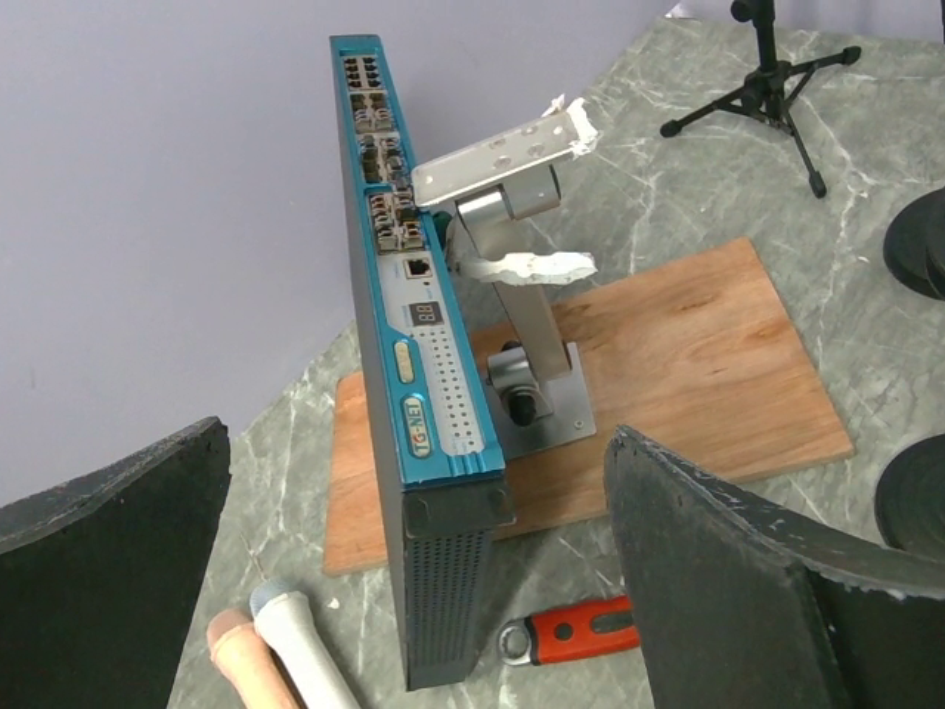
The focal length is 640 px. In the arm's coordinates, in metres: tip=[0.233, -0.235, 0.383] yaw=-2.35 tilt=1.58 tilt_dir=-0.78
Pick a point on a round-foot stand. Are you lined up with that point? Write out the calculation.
Round-foot stand: pixel (929, 523)
Where the gripper would land if it went straight down: below the image
Error right in the image ~ 0.175 m
Error up in the image ~ 0.090 m
Image right, in the arm's axes = (cos(yaw), sin(yaw)) = (cos(-2.35), sin(-2.35)) = (-0.703, -0.711)
Image up, in the arm's axes = (-sin(yaw), cos(yaw)) = (0.711, -0.703)
Move = error right * image right + error up * image up = 0.175 * (-0.703, -0.711) + 0.090 * (0.711, -0.703) = (-0.059, -0.188) m
Target = tip + move = (0.233, -0.235) + (-0.059, -0.188) = (0.174, -0.423) m
Distance to move = sqrt((-0.059)**2 + (-0.188)**2) = 0.197 m
Lined up (within 0.02 m)? 0.197 >= 0.02, so no
